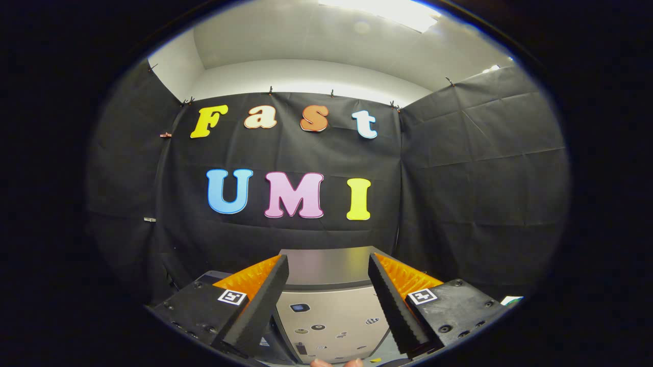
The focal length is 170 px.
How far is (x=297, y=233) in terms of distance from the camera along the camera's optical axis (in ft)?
3.167

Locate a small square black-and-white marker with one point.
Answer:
[232, 296]

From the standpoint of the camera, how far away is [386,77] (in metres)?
1.739

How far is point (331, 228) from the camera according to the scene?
102.0cm

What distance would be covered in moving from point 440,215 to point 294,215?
2.873 ft

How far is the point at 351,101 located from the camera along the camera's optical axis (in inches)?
48.27

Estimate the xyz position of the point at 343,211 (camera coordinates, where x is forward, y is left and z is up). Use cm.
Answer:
(105.4, -7.7, -15.7)

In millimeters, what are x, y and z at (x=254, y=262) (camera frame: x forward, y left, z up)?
(858, 473, -511)

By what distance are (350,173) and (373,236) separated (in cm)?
52.1

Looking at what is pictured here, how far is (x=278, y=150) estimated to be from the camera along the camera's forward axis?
103.6cm

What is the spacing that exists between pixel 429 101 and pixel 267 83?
1.483 meters

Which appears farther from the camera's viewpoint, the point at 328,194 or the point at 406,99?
the point at 406,99

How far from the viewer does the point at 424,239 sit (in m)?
0.893

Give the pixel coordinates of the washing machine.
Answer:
[329, 316]

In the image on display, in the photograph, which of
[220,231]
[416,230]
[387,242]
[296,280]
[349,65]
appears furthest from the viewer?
[349,65]

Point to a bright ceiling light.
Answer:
(387, 10)

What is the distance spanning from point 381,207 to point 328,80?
1.584 m

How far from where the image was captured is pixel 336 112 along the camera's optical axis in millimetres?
1173

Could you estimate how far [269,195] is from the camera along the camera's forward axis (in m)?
0.974

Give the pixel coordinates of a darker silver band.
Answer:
(326, 267)

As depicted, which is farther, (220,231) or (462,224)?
(220,231)
